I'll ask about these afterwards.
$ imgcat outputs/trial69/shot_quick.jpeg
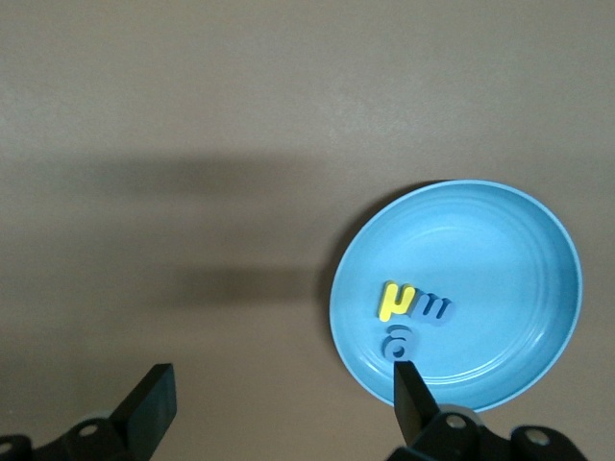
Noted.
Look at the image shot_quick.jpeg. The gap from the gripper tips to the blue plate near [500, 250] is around 8.6in.
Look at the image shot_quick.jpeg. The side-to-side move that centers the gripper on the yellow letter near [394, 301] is 3.2in to the right.
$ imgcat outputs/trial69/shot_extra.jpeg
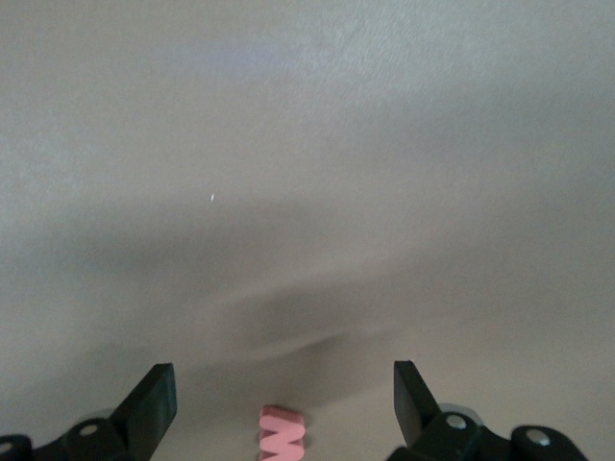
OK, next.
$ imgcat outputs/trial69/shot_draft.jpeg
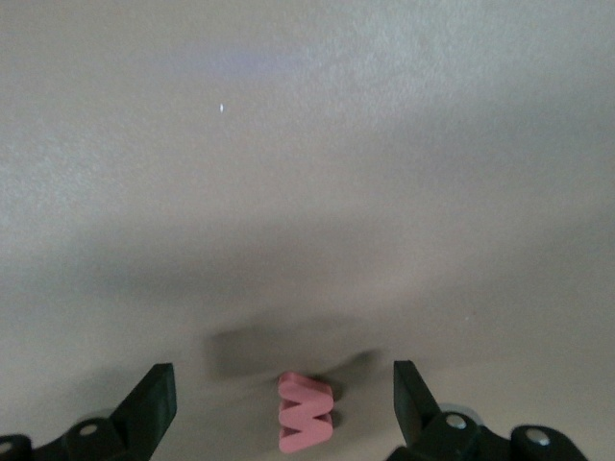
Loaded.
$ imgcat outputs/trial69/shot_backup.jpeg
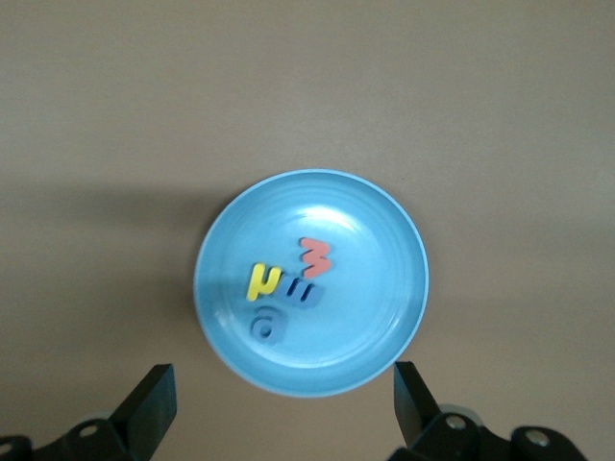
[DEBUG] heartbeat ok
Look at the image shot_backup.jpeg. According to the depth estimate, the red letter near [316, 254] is 12.8in from the camera.
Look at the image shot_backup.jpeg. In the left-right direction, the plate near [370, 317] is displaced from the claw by 2.7in to the right.
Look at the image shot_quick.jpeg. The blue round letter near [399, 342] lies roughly 6.7in from the fingertips.
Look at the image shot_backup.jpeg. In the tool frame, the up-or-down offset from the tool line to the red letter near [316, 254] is 0.8in up.
